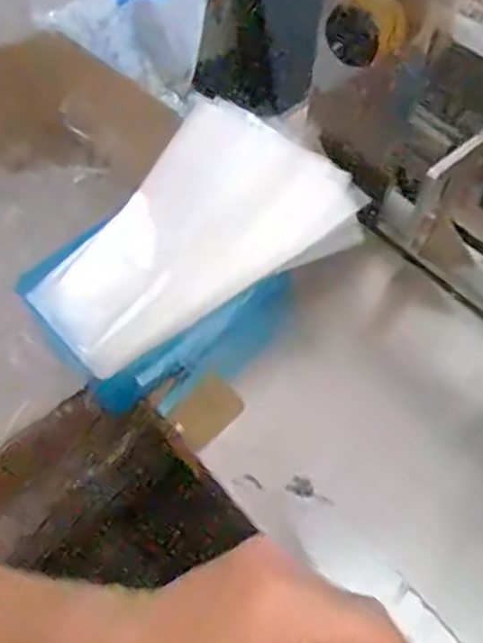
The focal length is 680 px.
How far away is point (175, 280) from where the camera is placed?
0.52 meters

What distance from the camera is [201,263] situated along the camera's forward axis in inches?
20.23

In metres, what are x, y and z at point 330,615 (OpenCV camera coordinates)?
(0.033, 0.110, 0.276)

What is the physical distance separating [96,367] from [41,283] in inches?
3.53

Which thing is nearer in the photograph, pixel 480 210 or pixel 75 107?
pixel 480 210

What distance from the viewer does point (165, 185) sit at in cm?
53.7

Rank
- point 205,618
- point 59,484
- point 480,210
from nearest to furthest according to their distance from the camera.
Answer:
1. point 205,618
2. point 59,484
3. point 480,210

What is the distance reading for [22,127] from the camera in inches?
34.68

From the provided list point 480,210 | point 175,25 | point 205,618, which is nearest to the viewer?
point 205,618

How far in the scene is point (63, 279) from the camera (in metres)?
0.53

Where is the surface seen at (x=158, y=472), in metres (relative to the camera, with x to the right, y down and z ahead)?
(-0.063, 0.111, 0.520)

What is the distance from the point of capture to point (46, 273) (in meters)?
0.54

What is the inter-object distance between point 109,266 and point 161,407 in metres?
0.12

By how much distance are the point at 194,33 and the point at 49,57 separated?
2.045ft

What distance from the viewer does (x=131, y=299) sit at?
1.704 ft

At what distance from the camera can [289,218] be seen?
50.3 cm

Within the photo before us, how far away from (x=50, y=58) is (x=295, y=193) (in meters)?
0.52

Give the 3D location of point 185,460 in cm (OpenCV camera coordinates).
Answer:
(-4.3, 10.2, 52.0)

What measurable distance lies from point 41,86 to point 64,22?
1.286 feet

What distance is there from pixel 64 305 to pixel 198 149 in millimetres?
164

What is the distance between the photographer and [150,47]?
133.3cm

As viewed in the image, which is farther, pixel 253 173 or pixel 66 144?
pixel 66 144

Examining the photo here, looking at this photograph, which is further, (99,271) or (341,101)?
(341,101)
